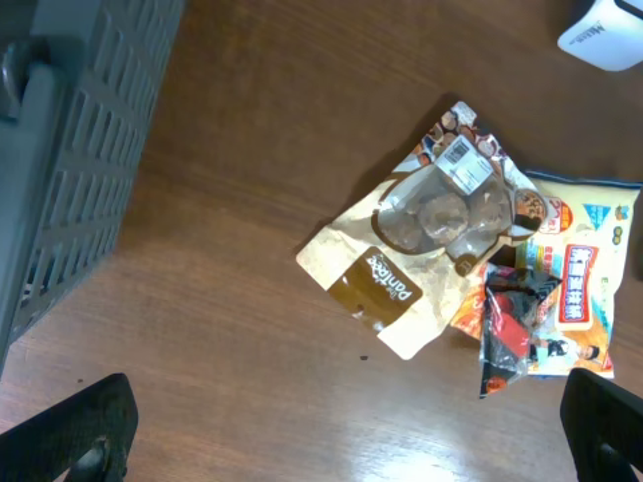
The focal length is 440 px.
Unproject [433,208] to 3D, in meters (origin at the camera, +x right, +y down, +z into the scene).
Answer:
(0.110, -0.032, 0.421)

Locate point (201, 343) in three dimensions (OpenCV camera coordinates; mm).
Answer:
(-115, 99, 427)

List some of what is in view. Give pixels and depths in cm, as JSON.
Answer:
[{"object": "brown pouch", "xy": [385, 275], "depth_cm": 41.7}]

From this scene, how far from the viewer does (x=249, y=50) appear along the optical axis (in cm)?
41.1

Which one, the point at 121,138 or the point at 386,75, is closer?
the point at 121,138

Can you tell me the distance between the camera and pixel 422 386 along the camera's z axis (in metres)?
0.463

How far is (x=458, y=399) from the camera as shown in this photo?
471 mm

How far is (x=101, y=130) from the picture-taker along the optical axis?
241 mm

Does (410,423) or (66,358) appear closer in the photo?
(66,358)

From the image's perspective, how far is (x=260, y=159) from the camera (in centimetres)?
42.1

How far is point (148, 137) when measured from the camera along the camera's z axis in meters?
0.405

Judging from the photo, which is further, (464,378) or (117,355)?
(464,378)

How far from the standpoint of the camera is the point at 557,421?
49.1 cm

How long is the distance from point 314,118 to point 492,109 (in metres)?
0.190

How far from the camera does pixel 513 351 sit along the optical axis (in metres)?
0.422

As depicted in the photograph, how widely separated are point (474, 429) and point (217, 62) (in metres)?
0.468

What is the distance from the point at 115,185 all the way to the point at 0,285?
0.191m

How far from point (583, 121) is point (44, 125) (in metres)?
0.508
